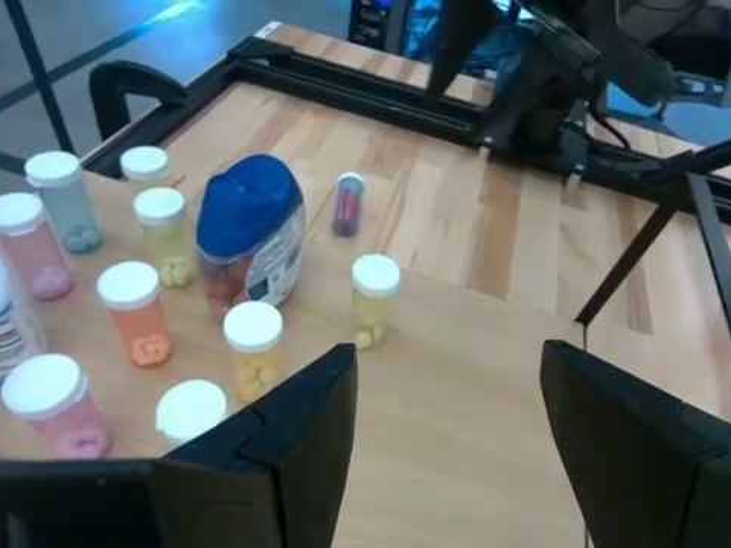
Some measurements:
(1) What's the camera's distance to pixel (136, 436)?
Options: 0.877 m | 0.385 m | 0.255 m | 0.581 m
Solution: 0.255 m
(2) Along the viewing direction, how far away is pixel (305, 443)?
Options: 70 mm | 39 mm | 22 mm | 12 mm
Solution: 70 mm
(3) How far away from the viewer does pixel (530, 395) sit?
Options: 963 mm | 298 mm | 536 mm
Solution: 298 mm
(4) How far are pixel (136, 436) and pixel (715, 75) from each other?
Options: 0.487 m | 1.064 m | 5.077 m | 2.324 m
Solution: 2.324 m
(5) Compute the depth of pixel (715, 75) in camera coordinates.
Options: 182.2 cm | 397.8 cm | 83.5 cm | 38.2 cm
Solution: 182.2 cm
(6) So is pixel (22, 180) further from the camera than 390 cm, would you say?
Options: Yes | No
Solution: No
